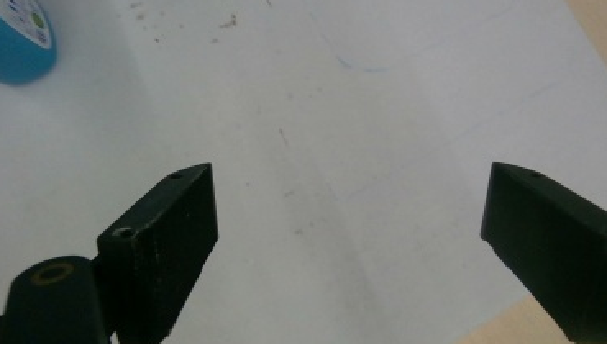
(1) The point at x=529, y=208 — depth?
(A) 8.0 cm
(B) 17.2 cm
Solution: (A) 8.0 cm
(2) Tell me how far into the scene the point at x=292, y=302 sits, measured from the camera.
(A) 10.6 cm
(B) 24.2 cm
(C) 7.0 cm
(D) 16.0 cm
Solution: (B) 24.2 cm
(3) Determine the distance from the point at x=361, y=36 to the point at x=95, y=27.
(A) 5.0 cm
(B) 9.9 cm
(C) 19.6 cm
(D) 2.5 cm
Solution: (C) 19.6 cm
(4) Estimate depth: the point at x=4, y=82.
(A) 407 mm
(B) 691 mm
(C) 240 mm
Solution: (C) 240 mm
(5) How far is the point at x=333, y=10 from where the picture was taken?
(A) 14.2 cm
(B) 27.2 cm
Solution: (B) 27.2 cm
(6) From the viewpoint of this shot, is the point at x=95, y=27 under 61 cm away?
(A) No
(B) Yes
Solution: (B) Yes
